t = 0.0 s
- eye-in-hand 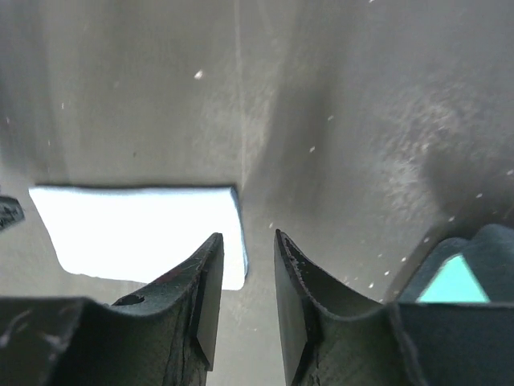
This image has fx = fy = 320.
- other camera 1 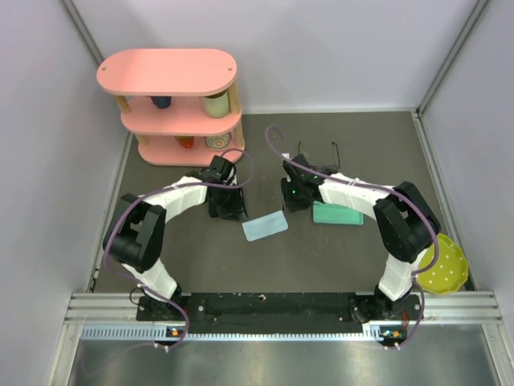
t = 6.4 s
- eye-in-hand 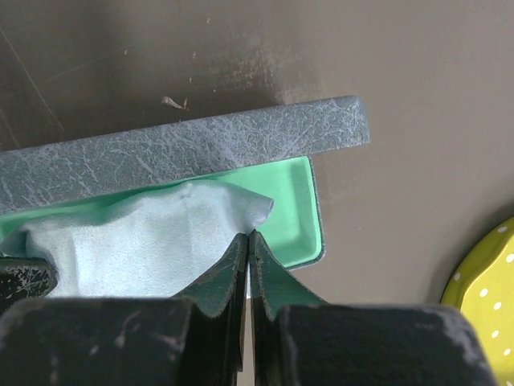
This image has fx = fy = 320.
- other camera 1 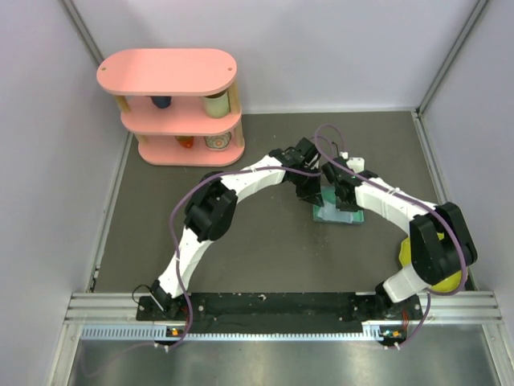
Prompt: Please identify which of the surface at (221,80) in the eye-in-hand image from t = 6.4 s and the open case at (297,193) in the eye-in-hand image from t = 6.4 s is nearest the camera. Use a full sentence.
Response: Between the surface at (221,80) in the eye-in-hand image from t = 6.4 s and the open case at (297,193) in the eye-in-hand image from t = 6.4 s, the one more in the foreground is the surface at (221,80) in the eye-in-hand image from t = 6.4 s.

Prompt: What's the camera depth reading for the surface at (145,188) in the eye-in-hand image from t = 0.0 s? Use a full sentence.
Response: The photo places the surface at (145,188) in the eye-in-hand image from t = 0.0 s at a depth of 18.2cm.

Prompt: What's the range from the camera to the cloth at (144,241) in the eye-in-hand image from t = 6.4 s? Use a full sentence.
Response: The cloth at (144,241) in the eye-in-hand image from t = 6.4 s is at a depth of 15.6cm.

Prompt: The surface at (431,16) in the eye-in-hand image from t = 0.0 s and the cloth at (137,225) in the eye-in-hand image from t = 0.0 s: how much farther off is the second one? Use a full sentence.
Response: The difference in camera distance, the cloth at (137,225) in the eye-in-hand image from t = 0.0 s minus the surface at (431,16) in the eye-in-hand image from t = 0.0 s, is 7.6cm.

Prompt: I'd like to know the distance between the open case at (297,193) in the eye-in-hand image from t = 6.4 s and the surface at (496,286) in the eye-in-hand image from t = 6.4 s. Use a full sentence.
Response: Measured point to point, the open case at (297,193) in the eye-in-hand image from t = 6.4 s and the surface at (496,286) in the eye-in-hand image from t = 6.4 s are 19.4cm apart.

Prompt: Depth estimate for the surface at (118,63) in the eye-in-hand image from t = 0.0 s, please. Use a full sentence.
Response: The surface at (118,63) in the eye-in-hand image from t = 0.0 s lies at roughly 15.5cm from the camera.

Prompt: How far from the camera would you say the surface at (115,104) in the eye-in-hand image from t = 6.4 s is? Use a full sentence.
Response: The camera is separated from the surface at (115,104) in the eye-in-hand image from t = 6.4 s by 15.7cm.

